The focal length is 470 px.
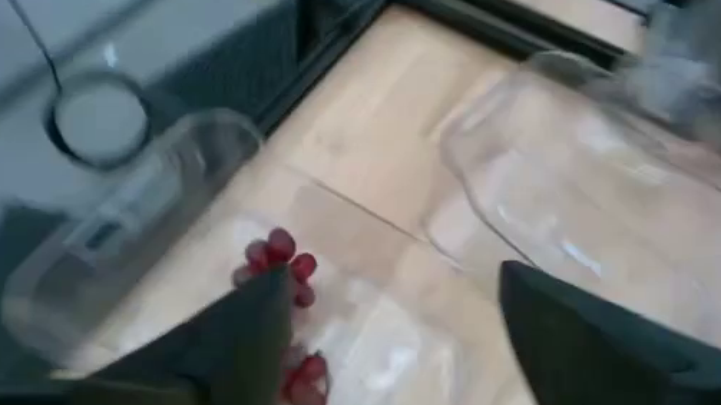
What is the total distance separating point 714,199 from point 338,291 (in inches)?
14.55

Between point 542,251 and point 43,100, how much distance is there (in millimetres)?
1606

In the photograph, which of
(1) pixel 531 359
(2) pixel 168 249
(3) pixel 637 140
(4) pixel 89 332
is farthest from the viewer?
(3) pixel 637 140

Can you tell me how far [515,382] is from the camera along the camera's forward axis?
0.337 m

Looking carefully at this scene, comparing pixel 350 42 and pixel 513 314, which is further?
pixel 350 42

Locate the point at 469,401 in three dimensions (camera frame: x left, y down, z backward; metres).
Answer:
(-0.076, 0.139, -0.327)

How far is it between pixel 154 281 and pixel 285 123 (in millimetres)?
180

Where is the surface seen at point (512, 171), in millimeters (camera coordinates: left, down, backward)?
(-141, -29, -433)

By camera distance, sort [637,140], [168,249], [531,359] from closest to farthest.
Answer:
[531,359] < [168,249] < [637,140]

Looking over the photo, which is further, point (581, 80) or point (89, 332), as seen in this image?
point (581, 80)

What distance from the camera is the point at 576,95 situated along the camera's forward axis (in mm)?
493

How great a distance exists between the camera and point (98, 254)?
334 mm

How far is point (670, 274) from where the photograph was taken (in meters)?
0.396

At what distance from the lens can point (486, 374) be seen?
0.338m

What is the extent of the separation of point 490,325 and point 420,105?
22.2 centimetres

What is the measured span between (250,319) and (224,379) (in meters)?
0.012

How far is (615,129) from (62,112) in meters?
1.484

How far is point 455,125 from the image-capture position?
0.454 m

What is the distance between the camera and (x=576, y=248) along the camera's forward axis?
1.310 feet

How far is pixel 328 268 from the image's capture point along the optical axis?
1.199 ft

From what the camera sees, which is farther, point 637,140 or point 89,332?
point 637,140

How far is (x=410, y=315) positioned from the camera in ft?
1.158

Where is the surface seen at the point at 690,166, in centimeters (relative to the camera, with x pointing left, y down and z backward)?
(-32.5, -3.5, -46.0)
